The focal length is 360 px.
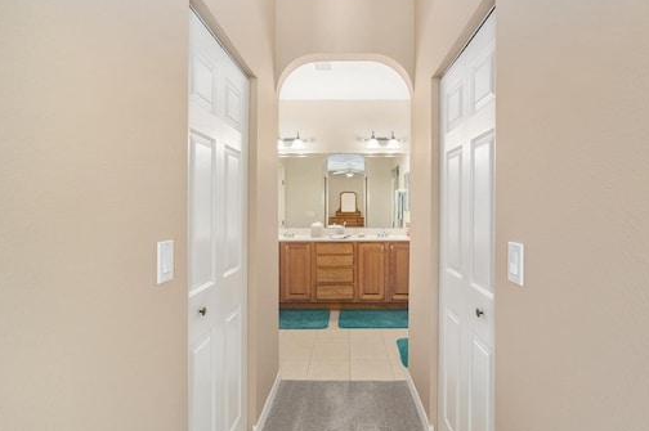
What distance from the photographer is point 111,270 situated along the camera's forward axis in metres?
0.85

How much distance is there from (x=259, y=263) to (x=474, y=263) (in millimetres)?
1202

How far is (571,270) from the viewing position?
2.52ft

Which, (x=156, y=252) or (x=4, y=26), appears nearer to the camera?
(x=4, y=26)

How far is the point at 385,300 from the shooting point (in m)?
4.60

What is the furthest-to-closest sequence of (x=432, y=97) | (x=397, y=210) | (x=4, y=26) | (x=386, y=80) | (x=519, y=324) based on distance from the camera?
(x=397, y=210)
(x=386, y=80)
(x=432, y=97)
(x=519, y=324)
(x=4, y=26)

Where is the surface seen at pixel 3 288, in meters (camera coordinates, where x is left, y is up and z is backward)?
(0.50, -0.11, -0.60)

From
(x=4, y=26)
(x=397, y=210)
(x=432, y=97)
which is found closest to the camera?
(x=4, y=26)

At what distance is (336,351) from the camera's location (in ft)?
11.1

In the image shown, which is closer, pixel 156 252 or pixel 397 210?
pixel 156 252

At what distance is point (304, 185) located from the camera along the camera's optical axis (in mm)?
5011

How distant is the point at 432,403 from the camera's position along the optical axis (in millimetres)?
2057

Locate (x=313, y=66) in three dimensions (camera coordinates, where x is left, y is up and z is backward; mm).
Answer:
(111, 1612, -3786)

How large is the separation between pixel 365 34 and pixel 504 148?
169cm

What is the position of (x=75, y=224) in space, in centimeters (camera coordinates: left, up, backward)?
(49, -2, -74)

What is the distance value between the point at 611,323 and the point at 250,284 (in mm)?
1735

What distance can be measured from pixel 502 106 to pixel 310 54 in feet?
5.45

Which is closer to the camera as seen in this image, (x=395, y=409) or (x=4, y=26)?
(x=4, y=26)

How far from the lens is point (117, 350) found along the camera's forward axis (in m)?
0.89

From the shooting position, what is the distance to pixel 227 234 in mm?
1757

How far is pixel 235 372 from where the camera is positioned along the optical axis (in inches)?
74.1

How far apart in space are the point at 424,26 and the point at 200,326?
2008mm

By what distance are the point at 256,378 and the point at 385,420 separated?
2.74 ft
